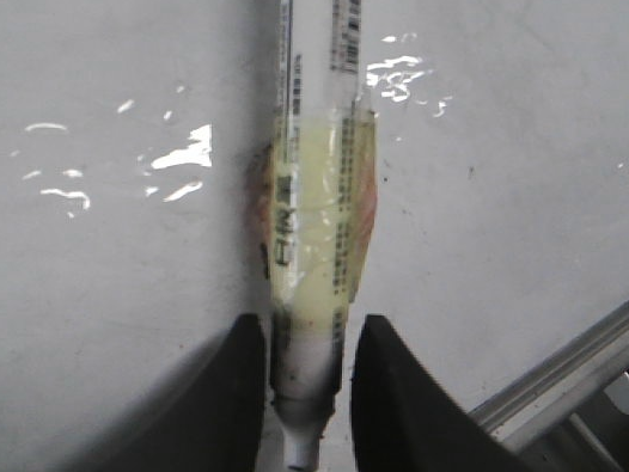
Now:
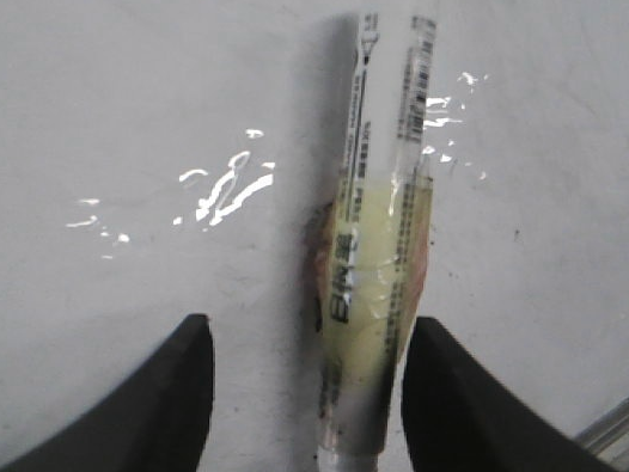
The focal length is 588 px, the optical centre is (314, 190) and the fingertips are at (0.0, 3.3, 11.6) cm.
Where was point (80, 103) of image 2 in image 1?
[0, 17]
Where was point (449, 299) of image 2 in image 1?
[402, 236]
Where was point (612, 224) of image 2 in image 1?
[567, 163]
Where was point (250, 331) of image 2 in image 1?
[194, 267]
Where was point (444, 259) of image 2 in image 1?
[397, 196]
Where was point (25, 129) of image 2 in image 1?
out of view
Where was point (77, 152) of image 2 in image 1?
[1, 72]
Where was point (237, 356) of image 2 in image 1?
[180, 292]
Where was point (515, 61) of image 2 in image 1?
out of view
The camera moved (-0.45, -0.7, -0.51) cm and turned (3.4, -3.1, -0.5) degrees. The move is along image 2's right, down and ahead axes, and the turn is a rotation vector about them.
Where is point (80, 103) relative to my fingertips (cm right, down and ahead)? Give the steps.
Same point in image 1: (0, 17)
Lens distortion: small
Corrected for the turn = (0, 17) rotated by (-3.4, 3.1, 0.5) degrees = (45, 56)
Parallax in y = 56 - 103 = -47 px
Pixels from centre = 56 - 190 = -134 px
Depth = (focal length * move down - pixels from centre * move ahead) / parallax = (588 * (-0.7) - (-134) * (-0.51)) / (-47) = (-411.6 - 68.34) / (-47) = -479.94 / (-47) = 10.2 cm
Right of the camera = (x - centre x) * depth / focal length = (80 - 314) * 10.2 / 588 = -4.1 cm
Down from the camera = (y - centre y) * depth / focal length = (103 - 190) * 10.2 / 588 = -1.5 cm
Offset = (right, down, depth) - fingertips = (-4.1, -1.5, 10.2) - (0.0, 3.3, 11.6) = (-4.1, -4.8, -1.4) cm
Between the fingers? no
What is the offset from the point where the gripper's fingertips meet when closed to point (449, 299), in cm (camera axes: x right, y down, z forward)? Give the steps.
Same point in image 1: (402, 236)
Lens distortion: small
Corrected for the turn = (402, 236) rotated by (-3.4, 3.1, 0.5) degrees = (435, 273)
Parallax in y = 273 - 299 = -26 px
Pixels from centre = 273 - 190 = 83 px
Depth = (focal length * move down - pixels from centre * move ahead) / parallax = (588 * (-0.7) - 83 * (-0.51)) / (-26) = (-411.6 - (-42.33)) / (-26) = -369.27 / (-26) = 14.2 cm
Right of the camera = (x - centre x) * depth / focal length = (449 - 314) * 14.2 / 588 = 3.3 cm
Down from the camera = (y - centre y) * depth / focal length = (299 - 190) * 14.2 / 588 = 2.6 cm
Offset = (right, down, depth) - fingertips = (3.3, 2.6, 14.2) - (0.0, 3.3, 11.6) = (3.3, -0.7, 2.6) cm
Between the fingers? no
